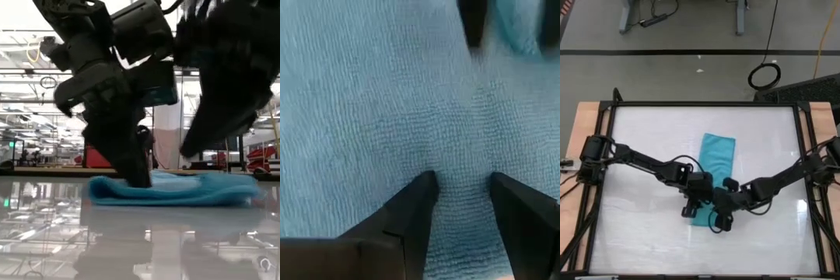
Quick one: fingertip distance to the cloth near (341, 101)?
about 6.3 cm

